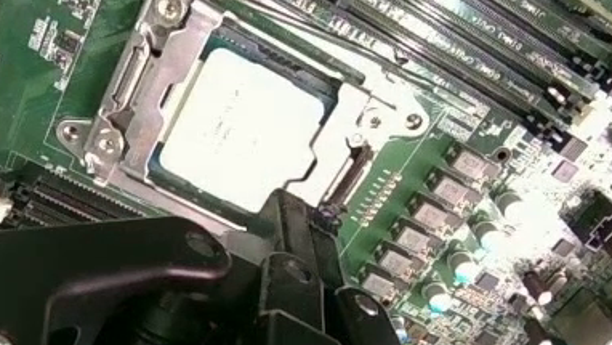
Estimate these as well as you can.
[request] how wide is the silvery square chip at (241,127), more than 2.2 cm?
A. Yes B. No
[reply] A
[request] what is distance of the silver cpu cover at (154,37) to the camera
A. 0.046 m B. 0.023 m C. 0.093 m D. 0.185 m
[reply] D
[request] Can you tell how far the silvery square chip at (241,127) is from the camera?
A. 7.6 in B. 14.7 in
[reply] A
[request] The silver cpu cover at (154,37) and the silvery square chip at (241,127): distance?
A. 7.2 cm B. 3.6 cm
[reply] B
